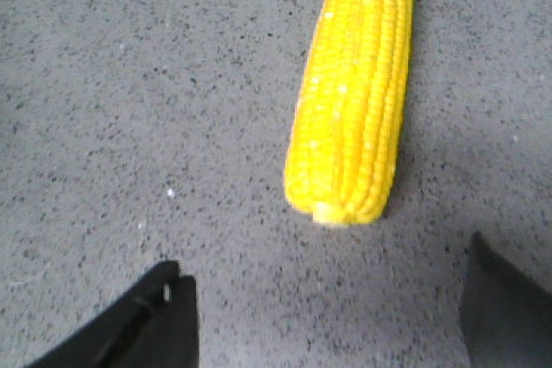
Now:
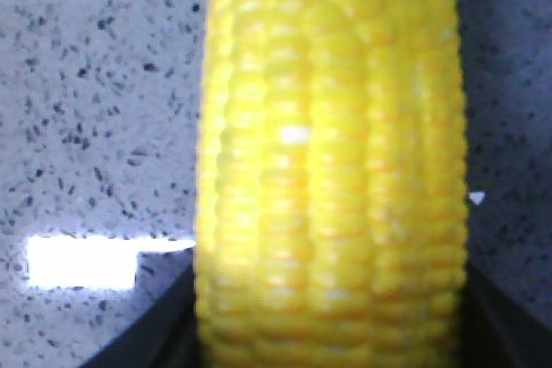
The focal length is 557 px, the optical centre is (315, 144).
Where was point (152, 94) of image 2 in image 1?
[268, 49]
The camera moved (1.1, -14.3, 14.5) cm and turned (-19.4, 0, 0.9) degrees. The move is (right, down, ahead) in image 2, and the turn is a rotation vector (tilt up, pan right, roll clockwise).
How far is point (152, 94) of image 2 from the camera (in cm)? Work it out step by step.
Same point in image 1: (268, 49)
Lens distortion: small
Without the rotation = (268, 49) rotated by (19.4, 0, -0.9) degrees = (259, -165)
Shift in y = -165 - 94 = -259 px
Pixels from centre = -165 - 144 = -309 px
Depth = (focal length * move down - pixels from centre * move ahead) / shift = (557 * (-14.3) - (-309) * 14.5) / (-259) = (-7965.1 - (-4480.5)) / (-259) = -3484.6 / (-259) = 13.5 cm
